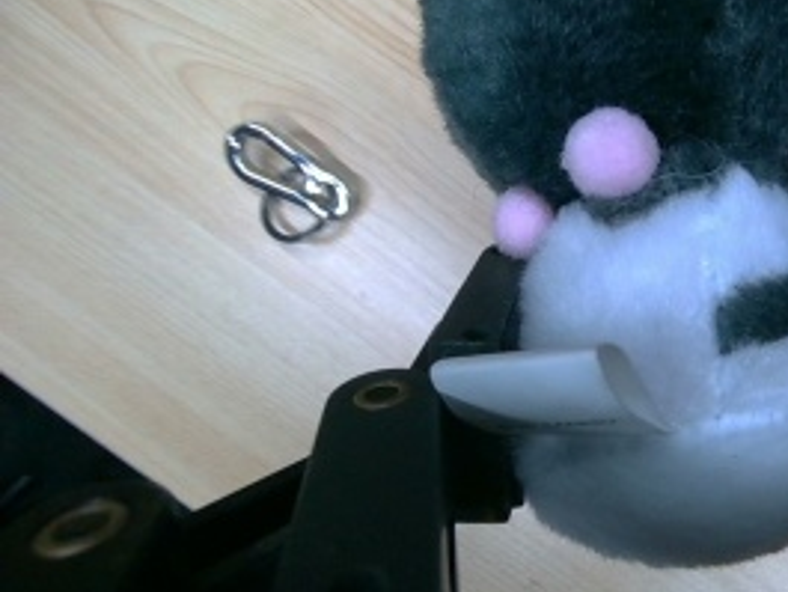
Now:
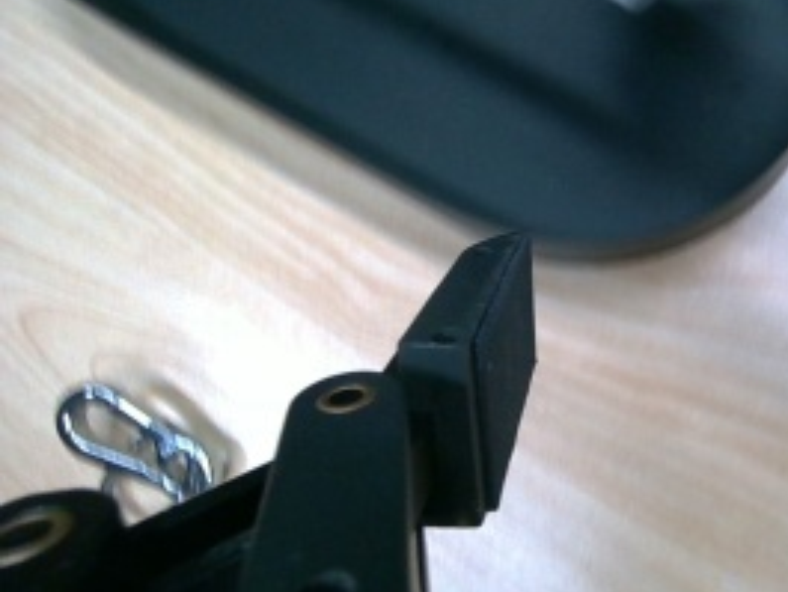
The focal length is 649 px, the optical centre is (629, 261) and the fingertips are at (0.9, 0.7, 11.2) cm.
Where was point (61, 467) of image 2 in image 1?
[225, 191]
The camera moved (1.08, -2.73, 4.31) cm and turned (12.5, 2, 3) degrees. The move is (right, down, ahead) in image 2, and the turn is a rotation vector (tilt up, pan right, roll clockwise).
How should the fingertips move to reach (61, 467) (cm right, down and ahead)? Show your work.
In image 1: (225, 191)
Lens distortion: small
Corrected for the turn = (225, 191) rotated by (-12.5, -2, -3) degrees = (192, 356)
Disparity in x = 192 - 61 = 131 px
Pixels from centre = 192 - 629 = -437 px
Depth = (focal length · move right - pixels from centre · move ahead) / disparity = (649 · 1.08 - (-437) · 4.31) / 131 = (700.92 - (-1883.47)) / 131 = 2584.39 / 131 = 19.7 cm
Right of the camera ≈ -17.4 cm
Down from the camera ≈ 6.3 cm
Offset = (right, down, depth) - fingertips = (-17.4, 6.3, 19.7) - (0.9, 0.7, 11.2) = (-18.3, 5.6, 8.5) cm
Would closing now pinch that exact spot? no
